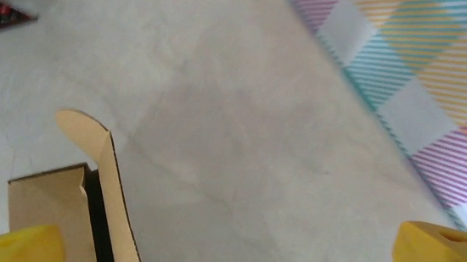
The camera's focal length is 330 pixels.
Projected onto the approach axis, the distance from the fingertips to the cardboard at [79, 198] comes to 0.104 m.
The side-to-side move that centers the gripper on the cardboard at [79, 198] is 0.097 m to the left.
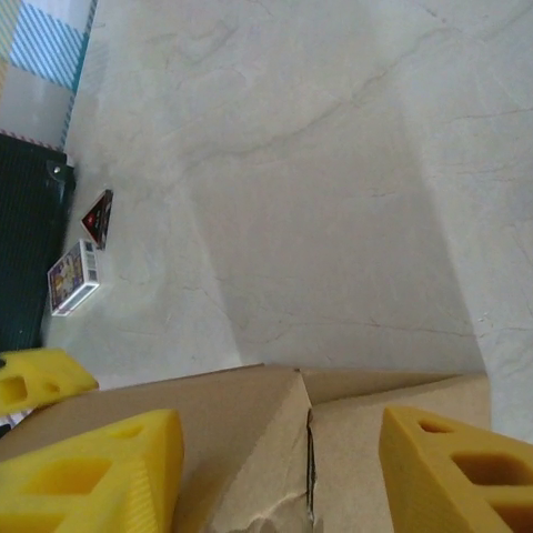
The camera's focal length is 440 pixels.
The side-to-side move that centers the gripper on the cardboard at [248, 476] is 0.007 m to the left.
